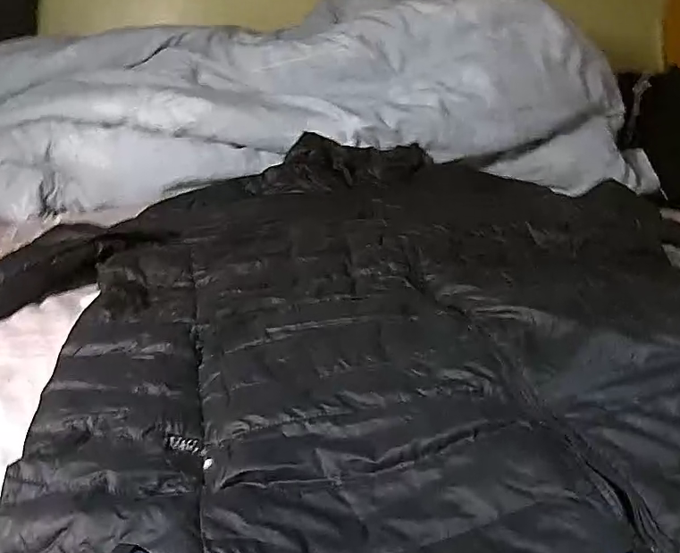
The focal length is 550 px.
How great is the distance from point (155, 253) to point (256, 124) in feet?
0.999

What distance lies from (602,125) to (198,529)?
843mm

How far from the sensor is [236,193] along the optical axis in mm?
685

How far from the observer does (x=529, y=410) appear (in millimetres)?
266

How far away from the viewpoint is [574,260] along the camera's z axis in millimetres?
471

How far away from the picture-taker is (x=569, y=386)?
11.04 inches

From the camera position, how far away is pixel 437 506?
0.207 metres

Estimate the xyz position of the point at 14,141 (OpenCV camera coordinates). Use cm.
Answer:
(-45.8, -21.4, 67.0)

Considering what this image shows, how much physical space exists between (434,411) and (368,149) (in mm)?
534

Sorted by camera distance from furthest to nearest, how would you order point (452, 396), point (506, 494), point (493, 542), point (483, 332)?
point (483, 332) > point (452, 396) > point (506, 494) > point (493, 542)

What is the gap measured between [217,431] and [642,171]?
0.849 metres

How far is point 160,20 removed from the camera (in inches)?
39.35

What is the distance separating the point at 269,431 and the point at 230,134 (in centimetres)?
54.3

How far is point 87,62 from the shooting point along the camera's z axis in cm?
76.9

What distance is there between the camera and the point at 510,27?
0.757 m

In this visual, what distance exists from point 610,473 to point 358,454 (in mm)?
117

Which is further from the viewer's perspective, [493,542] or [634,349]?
[634,349]

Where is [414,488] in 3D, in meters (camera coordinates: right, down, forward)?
(0.031, 0.089, 0.218)

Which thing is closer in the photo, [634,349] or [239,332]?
[634,349]

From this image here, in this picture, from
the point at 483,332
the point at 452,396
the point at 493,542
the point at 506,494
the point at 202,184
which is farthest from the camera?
the point at 202,184

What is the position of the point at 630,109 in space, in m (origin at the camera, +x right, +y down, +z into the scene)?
(0.584, -0.376, 0.994)

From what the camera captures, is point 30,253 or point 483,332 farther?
point 30,253

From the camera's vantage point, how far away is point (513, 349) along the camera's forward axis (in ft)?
1.041
